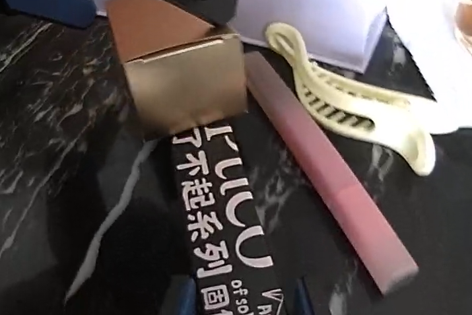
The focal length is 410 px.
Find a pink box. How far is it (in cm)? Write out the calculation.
Location: (334, 183)
Edges: (307, 178), (341, 156)
Size in pixels = √((341 − 307)² + (178 − 156)²) = 40 px
Real size ≈ 1.6 cm
Depth = focal length × real size / size in pixels = 410 × 1.6 / 40 = 16.4 cm
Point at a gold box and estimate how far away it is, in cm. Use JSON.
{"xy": [187, 85], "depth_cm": 15.3}
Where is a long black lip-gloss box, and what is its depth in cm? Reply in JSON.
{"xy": [234, 290], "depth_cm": 13.0}
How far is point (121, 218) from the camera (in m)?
0.161
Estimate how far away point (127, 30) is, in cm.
15.6
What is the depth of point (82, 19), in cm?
19.3
